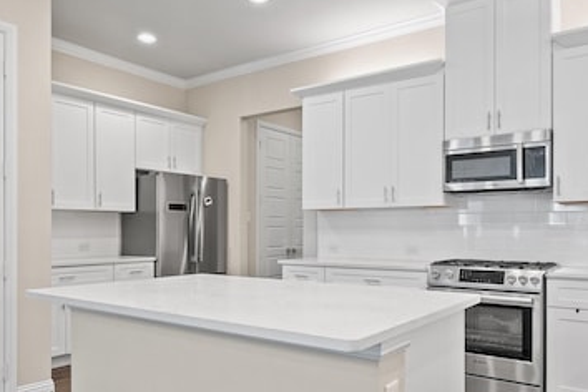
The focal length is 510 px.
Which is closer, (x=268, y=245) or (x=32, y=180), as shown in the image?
(x=32, y=180)

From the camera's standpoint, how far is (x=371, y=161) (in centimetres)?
457

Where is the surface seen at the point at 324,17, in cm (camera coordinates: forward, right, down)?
(461, 28, -156)

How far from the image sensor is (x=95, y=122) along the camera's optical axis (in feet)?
16.5

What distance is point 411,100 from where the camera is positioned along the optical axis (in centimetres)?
434

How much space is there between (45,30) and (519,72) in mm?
3399

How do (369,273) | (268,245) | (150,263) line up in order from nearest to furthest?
(369,273)
(150,263)
(268,245)

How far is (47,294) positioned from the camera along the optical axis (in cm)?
222

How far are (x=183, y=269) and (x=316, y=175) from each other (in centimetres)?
174

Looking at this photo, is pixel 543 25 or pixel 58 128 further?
pixel 58 128

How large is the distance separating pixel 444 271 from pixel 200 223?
110 inches

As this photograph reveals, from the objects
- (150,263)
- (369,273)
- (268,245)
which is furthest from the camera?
(268,245)

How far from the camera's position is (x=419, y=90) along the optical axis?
4295 mm

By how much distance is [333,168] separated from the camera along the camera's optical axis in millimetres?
4807

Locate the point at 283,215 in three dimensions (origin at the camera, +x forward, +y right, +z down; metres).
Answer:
(6.46, -0.13, 0.25)

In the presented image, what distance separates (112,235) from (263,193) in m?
1.76

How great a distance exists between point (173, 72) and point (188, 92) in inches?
15.6

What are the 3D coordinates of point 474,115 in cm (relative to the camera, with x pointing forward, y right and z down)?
(397, 139, -61)

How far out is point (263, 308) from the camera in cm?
182

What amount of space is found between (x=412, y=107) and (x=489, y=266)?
1.49 metres

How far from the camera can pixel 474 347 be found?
140 inches

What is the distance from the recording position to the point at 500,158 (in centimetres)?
380
